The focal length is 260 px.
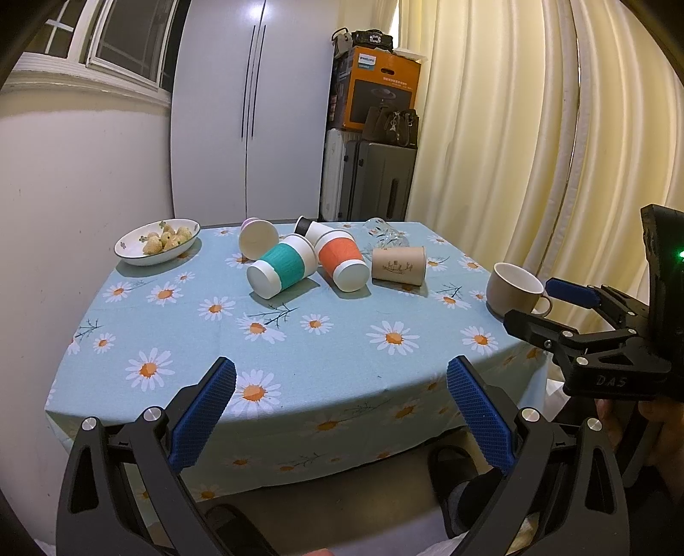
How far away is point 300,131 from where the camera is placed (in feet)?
4.755

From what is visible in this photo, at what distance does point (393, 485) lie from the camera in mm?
487

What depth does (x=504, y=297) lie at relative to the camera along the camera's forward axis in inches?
14.31

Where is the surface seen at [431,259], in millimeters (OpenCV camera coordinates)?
(192, -57, 552)

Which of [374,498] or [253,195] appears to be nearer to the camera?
[374,498]

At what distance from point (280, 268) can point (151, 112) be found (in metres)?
1.352

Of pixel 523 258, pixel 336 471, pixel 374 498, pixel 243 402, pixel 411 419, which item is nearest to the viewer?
pixel 243 402

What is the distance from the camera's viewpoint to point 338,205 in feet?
5.180

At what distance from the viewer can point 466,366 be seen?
96 mm

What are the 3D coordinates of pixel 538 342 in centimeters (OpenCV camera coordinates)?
(11.7, 3.4, 12.4)

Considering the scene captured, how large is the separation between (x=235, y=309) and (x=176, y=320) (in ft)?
0.285

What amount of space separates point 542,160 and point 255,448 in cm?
109.8

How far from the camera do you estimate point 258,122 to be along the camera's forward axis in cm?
132.9

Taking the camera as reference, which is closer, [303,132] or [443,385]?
[443,385]

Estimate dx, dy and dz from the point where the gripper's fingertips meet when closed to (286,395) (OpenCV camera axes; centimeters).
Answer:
(-5.6, 7.3, 11.1)

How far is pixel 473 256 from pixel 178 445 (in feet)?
4.237

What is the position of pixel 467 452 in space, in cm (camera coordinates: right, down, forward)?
(33.3, 44.7, 55.0)

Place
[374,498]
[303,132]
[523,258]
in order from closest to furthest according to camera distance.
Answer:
[374,498] < [523,258] < [303,132]

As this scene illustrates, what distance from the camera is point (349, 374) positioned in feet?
0.905

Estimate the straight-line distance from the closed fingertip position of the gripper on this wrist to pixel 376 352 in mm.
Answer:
186

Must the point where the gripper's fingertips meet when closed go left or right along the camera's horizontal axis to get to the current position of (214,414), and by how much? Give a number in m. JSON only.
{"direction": "left", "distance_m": 0.049}

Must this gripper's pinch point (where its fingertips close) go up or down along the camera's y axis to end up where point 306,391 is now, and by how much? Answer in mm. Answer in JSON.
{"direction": "down", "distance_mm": 71}

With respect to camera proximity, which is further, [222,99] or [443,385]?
[222,99]

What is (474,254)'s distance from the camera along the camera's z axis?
3.744 feet

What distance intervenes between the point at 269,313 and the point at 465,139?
3.918 ft

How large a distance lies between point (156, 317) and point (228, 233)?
0.308m

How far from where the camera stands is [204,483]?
0.840 ft
